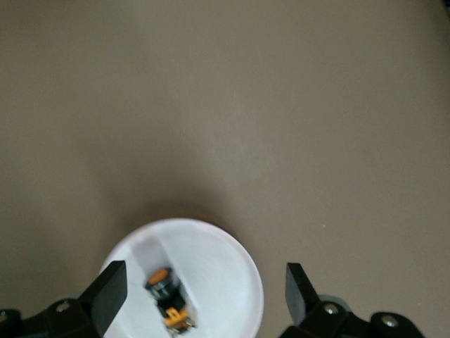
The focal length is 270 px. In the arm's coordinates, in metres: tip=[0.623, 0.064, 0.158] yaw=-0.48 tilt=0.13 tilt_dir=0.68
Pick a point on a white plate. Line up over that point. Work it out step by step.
White plate: pixel (218, 272)
Where the gripper would land: (209, 224)
Offset right in the image ≈ 0.009 m
Offset up in the image ≈ -0.059 m
Image right, in the arm's axes = (cos(yaw), sin(yaw)) = (cos(-0.48), sin(-0.48)) = (0.887, -0.462)
Image up, in the arm's axes = (-sin(yaw), cos(yaw)) = (0.462, 0.887)
Move = offset right · image right + offset up · image up = 0.009 · (0.887, -0.462) + (-0.059) · (0.462, 0.887) = (-0.019, -0.056) m
Target = tip + move = (0.623, 0.064) + (-0.019, -0.056) = (0.604, 0.008) m
Distance to move = √((-0.019)² + (-0.056)²) = 0.059 m
Already lined up (within 0.02 m)? 0.059 ≥ 0.02, so no
